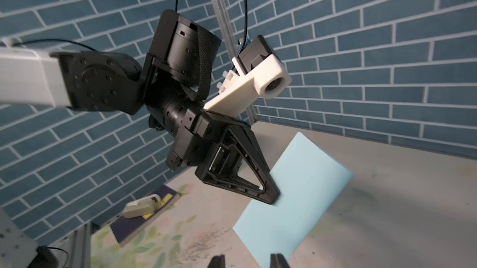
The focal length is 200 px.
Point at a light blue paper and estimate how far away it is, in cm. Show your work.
Location: (310, 176)
Edge pixels: (250, 252), (326, 153)
Apparent span = √((326 - 250)² + (252 - 153)²) = 125 px
Real span ≈ 11.1 cm
Distance from the camera = focal length × real span / apparent span = 200 × 11.1 / 125 = 17.8 cm
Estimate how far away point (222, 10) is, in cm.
74.9
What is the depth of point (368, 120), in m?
0.545
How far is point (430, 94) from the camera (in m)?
0.414
